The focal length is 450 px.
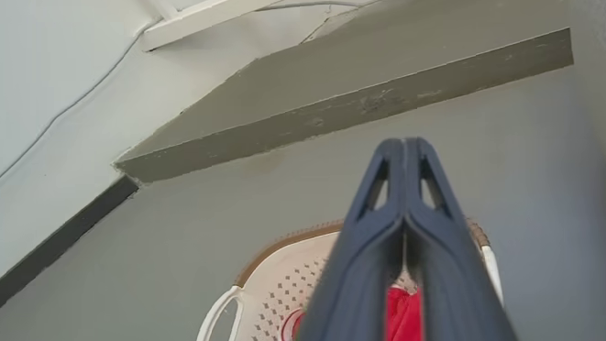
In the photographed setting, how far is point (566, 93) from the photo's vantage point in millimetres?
602

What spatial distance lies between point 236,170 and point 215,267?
0.707 feet

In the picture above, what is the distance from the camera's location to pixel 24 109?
0.885 m

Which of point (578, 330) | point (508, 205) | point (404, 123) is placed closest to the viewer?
point (578, 330)

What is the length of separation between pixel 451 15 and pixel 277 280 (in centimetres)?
56.7

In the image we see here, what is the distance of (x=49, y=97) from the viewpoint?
0.897 m

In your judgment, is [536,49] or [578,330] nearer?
[578,330]

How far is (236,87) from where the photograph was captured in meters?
0.999

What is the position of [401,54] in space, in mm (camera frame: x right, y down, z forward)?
(176, -208, 775)

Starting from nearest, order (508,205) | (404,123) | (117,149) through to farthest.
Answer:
(508,205)
(404,123)
(117,149)

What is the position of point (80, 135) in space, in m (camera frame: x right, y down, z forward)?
(-0.426, -0.073, 0.953)

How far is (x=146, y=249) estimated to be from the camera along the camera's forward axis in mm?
890

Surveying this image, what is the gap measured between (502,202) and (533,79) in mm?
241

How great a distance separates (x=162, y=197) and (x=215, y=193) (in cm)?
14.4

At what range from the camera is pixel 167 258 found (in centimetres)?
84.3

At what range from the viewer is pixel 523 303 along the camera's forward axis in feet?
1.522

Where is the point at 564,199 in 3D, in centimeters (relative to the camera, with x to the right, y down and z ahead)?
(31.9, 3.9, 50.9)

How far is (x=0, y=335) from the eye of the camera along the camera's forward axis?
0.936m

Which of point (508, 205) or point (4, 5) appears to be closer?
point (508, 205)

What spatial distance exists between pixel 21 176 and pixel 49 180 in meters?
0.045

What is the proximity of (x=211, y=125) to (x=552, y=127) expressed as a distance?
0.637 metres

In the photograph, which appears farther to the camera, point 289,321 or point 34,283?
point 34,283

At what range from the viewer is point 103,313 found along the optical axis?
2.727 feet
